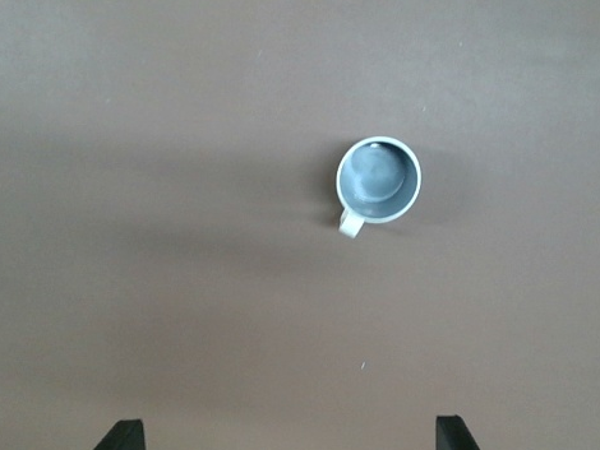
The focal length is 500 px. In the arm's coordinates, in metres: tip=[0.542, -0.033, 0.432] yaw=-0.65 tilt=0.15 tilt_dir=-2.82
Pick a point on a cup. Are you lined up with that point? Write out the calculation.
Cup: at (379, 180)
Where the gripper would land: (341, 209)
Offset right in the image: about 0.044 m
Offset up in the image: about 0.035 m
Image right, in the arm's axes = (cos(yaw), sin(yaw)) = (cos(-0.65), sin(-0.65)) = (0.796, -0.605)
Image up, in the arm's axes = (-sin(yaw), cos(yaw)) = (0.605, 0.796)
Move = offset right * image right + offset up * image up = 0.044 * (0.796, -0.605) + 0.035 * (0.605, 0.796) = (0.056, 0.001) m
Goal = tip + move = (0.542, -0.033) + (0.056, 0.001) = (0.598, -0.032) m
Length of the move = sqrt(0.056^2 + 0.001^2) = 0.056 m
Lined up (within 0.02 m)? 0.056 >= 0.02, so no
